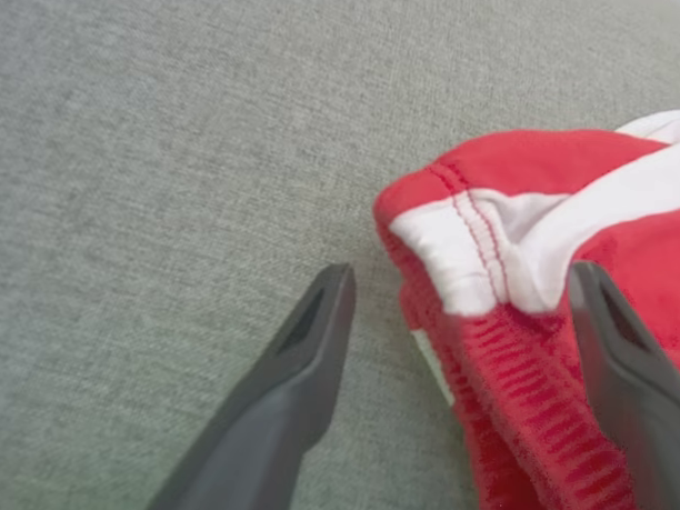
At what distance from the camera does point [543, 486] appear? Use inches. 3.9 in
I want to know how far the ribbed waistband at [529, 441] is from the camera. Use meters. 0.100 m
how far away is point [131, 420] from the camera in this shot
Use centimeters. 10.7 cm
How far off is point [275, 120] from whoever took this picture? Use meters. 0.146 m
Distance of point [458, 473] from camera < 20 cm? yes
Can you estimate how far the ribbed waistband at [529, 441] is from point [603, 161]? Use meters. 0.096 m
